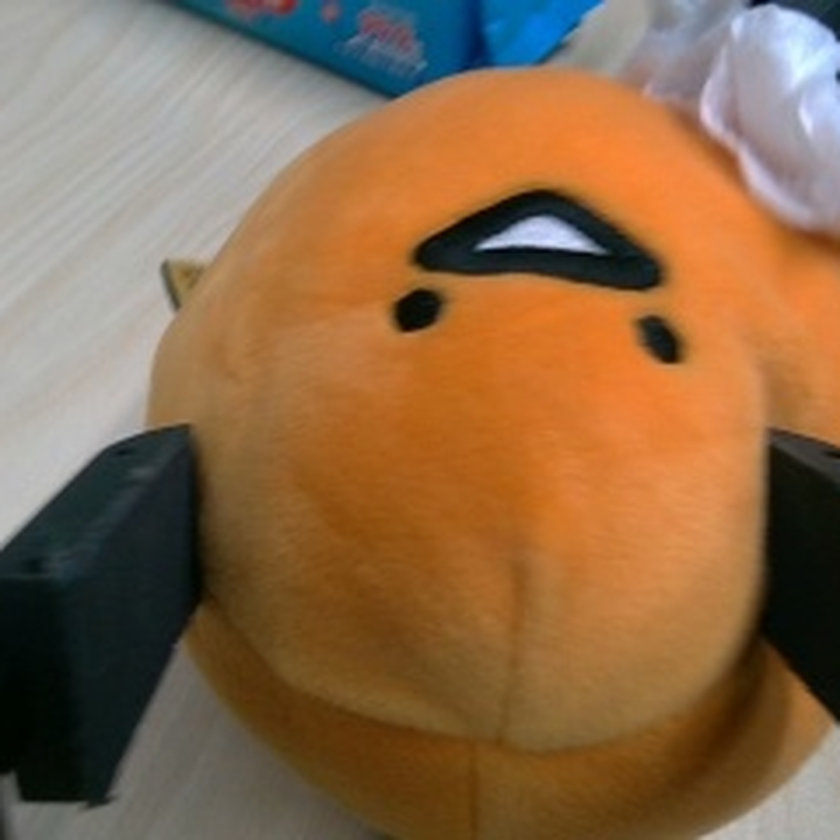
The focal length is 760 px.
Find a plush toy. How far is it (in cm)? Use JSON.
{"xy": [533, 474], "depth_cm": 7.4}
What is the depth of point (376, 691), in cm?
7.8
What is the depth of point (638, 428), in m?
0.077
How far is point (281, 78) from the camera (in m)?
0.289
